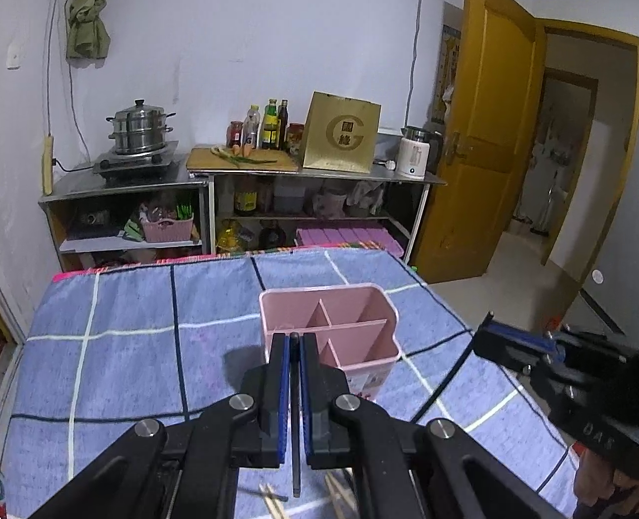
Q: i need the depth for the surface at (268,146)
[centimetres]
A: 146.9 centimetres
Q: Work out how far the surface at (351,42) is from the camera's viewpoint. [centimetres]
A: 133.1 centimetres
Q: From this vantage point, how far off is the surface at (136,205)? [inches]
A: 44.9 inches
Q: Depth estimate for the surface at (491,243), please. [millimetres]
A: 1990 millimetres
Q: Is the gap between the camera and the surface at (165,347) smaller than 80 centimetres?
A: yes
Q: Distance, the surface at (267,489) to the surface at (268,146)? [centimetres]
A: 148.1 centimetres
